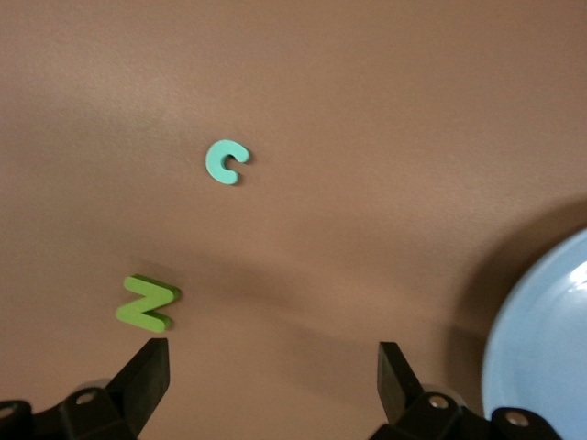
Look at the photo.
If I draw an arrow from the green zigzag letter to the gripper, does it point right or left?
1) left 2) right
2) right
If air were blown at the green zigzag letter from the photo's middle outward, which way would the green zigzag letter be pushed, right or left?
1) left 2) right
1) left
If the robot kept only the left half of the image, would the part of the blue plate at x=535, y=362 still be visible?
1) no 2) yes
1) no
